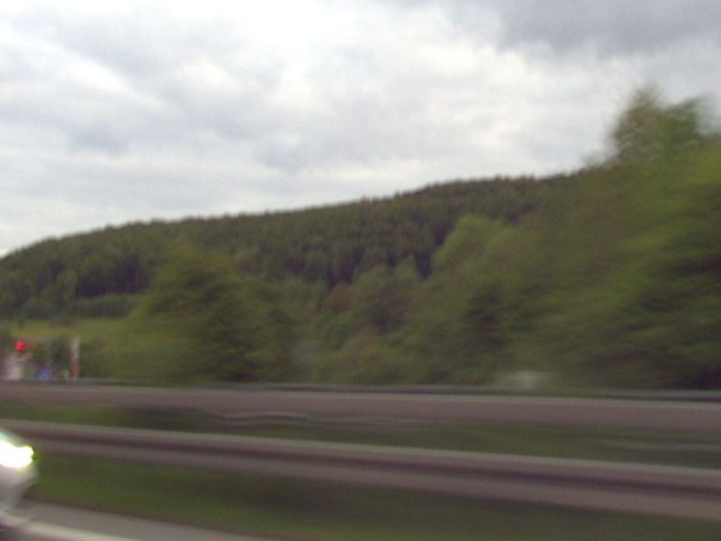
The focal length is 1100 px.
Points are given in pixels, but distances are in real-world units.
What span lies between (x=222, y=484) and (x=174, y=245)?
55.8 metres

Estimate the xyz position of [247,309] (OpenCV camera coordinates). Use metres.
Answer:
(-6.55, 2.32, 65.39)

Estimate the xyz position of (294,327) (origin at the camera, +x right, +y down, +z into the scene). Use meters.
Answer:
(-4.41, 3.82, 75.67)

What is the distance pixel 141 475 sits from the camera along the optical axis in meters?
11.8

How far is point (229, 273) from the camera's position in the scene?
2650 inches

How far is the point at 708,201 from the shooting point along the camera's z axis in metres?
40.1

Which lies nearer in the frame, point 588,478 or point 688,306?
point 588,478

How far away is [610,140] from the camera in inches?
2913

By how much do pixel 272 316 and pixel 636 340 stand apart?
126 ft

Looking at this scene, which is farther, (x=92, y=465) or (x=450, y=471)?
(x=92, y=465)

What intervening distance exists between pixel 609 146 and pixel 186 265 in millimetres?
28847

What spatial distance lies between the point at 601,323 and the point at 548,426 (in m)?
33.7

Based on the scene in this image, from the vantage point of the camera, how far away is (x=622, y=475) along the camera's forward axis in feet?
23.5

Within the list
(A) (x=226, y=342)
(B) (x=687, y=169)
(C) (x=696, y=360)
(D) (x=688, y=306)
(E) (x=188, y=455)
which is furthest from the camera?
(A) (x=226, y=342)

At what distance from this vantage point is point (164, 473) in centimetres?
1190

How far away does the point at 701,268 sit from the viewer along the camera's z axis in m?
43.5

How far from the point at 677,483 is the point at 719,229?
110ft

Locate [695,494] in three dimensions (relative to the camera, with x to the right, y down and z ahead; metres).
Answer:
(2.11, 1.37, 6.71)

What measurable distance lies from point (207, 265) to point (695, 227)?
110 feet

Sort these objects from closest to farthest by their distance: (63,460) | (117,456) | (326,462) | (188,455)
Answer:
(326,462), (188,455), (117,456), (63,460)

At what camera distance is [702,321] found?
37.7 metres

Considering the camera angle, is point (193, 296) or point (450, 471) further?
point (193, 296)

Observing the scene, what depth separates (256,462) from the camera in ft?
31.7
